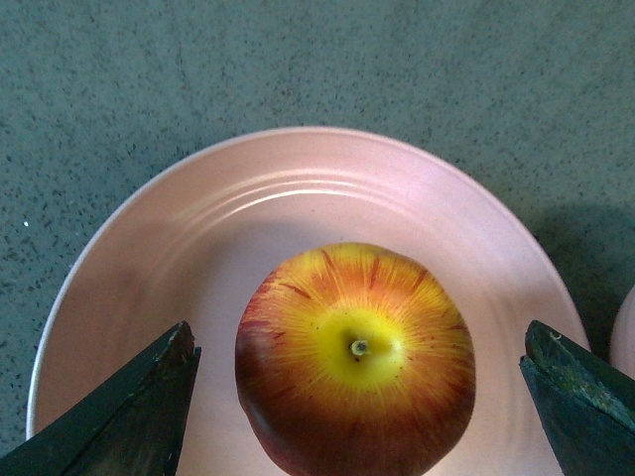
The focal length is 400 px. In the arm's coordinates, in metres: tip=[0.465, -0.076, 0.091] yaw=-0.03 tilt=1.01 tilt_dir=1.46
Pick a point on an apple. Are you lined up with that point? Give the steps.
Apple: at (355, 381)
Where the gripper would land if lowered vertically: (351, 326)
Gap right in the image ≈ 0.000 m
Gap up in the image ≈ -0.013 m
Image right, in the arm's axes = (cos(yaw), sin(yaw)) = (cos(-0.03), sin(-0.03)) = (1.000, -0.030)
Image up, in the arm's axes = (-sin(yaw), cos(yaw)) = (0.030, 1.000)
Move = gap right × image right + gap up × image up = 0.000 × (1.000, -0.030) + (-0.013) × (0.030, 1.000) = (0.000, -0.013) m
New position = tip + move = (0.465, -0.076) + (0.000, -0.013) = (0.465, -0.089) m
Distance to move = √(0.000² + (-0.013)²) = 0.013 m
Lined up (within 0.02 m)? 0.013 < 0.02, so yes
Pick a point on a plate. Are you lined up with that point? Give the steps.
Plate: at (190, 245)
Where the gripper would land if lowered vertically: (351, 326)
Gap right in the image ≈ -0.054 m
Gap up in the image ≈ 0.047 m
Image right, in the arm's axes = (cos(yaw), sin(yaw)) = (cos(-0.03), sin(-0.03)) = (1.000, -0.030)
Image up, in the arm's axes = (-sin(yaw), cos(yaw)) = (0.030, 1.000)
Move = gap right × image right + gap up × image up = -0.054 × (1.000, -0.030) + 0.047 × (0.030, 1.000) = (-0.053, 0.049) m
New position = tip + move = (0.465, -0.076) + (-0.053, 0.049) = (0.412, -0.027) m
Distance to move = √((-0.053)² + 0.049²) = 0.072 m
Lined up (within 0.02 m)? 0.072 ≥ 0.02, so no
